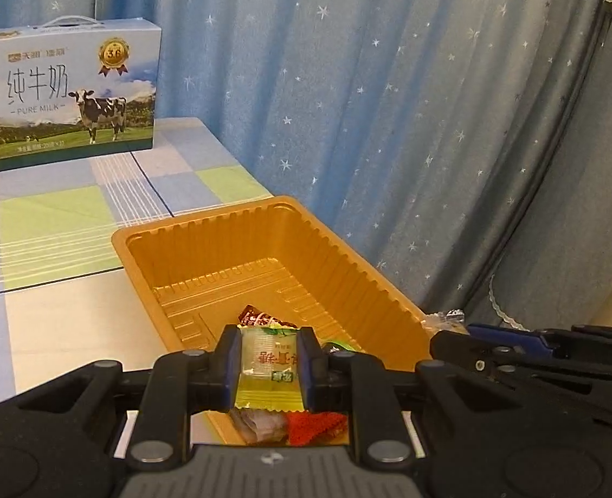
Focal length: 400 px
camera-to-blue milk carton box at (70, 95) distance: 484 mm
Distance (pixel (600, 232), the yellow-green snack packet at (268, 371)): 1093 mm
proximity winner the orange plastic tray at (336, 241) vs the yellow-green snack packet at (268, 371): the yellow-green snack packet
depth at pixel (420, 111): 1014 mm
pixel (218, 135) depth from viewpoint: 852 mm
the blue milk carton box at (70, 95) ↔ the orange plastic tray at (336, 241) distance: 430 mm
less depth (pixel (378, 249) vs pixel (384, 147)): pixel (384, 147)
pixel (600, 232) camera depth: 872 mm
